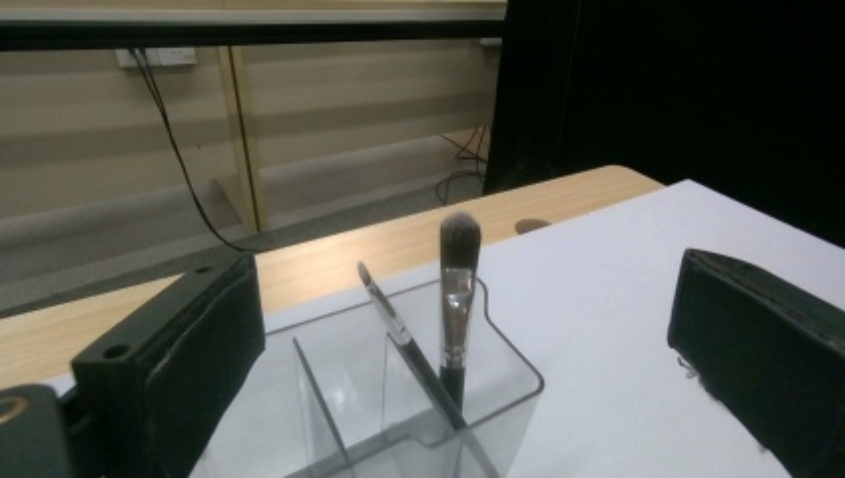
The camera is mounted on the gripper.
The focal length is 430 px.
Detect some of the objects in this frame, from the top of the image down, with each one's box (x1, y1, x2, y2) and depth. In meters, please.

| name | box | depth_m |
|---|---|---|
| black cable | [130, 48, 259, 253] | 1.037 |
| white power socket | [116, 48, 197, 68] | 1.065 |
| black cable | [434, 127, 488, 205] | 1.970 |
| makeup brush | [440, 211, 480, 408] | 0.188 |

